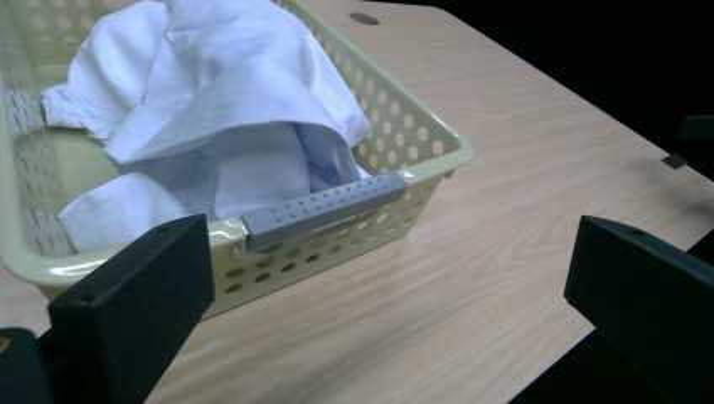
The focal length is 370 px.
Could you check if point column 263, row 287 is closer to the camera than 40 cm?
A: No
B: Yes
B
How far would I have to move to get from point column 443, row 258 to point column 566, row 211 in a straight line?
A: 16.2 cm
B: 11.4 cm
A
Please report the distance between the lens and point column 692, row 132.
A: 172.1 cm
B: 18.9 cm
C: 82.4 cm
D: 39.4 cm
D
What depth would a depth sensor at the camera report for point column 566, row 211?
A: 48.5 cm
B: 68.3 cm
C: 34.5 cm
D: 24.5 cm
C
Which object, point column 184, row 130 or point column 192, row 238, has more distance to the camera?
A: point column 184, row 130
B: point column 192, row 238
A
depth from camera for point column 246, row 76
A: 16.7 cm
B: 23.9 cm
A
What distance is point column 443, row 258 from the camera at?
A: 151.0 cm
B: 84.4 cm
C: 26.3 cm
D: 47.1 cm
C
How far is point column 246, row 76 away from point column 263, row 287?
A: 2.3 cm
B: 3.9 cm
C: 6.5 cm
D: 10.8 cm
D
